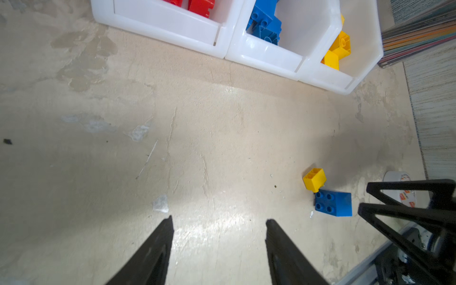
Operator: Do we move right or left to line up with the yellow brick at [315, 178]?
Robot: Aligning the TCP with the yellow brick at [315, 178] requires a shift to the right.
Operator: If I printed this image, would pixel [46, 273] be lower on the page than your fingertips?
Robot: Yes.
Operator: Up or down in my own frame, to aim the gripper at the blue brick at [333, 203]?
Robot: To aim directly at the blue brick at [333, 203], the end effector must shift, in its own frame, down.
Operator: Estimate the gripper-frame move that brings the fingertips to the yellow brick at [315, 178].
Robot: The hand-frame displacement from the fingertips to the yellow brick at [315, 178] is 145 millimetres right, 71 millimetres down and 125 millimetres forward.
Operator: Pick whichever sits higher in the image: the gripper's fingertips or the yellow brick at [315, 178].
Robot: The yellow brick at [315, 178] is higher in the image.
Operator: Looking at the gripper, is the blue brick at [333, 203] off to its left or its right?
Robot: Relative to the end effector, the blue brick at [333, 203] falls on the right.
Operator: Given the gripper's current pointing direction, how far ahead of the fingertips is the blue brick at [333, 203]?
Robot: Along the tool axis, the blue brick at [333, 203] sits beyond the tool tip by 103 millimetres.
